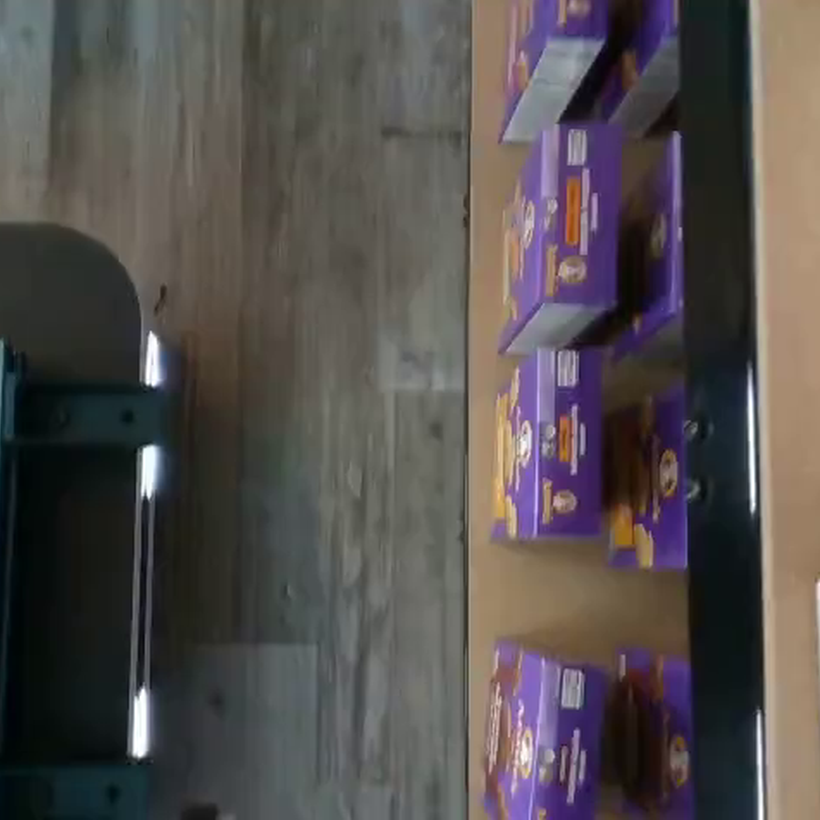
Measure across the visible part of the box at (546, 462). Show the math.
Actual size ≈ 13.4 cm
Edge pixels: (546, 350), (546, 536)
Size in pixels = 536 - 350 = 186 px
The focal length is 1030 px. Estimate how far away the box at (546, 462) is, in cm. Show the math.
Distance from the camera = focal length * actual size / size in pixels = 1030 * 13.4 / 186 = 74.2 cm
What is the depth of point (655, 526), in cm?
79.4
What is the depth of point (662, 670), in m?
0.777
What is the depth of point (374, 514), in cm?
100.5
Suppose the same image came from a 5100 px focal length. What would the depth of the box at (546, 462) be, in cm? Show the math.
Distance from the camera = focal length * actual size / size in pixels = 5100 * 13.4 / 186 = 367.4 cm
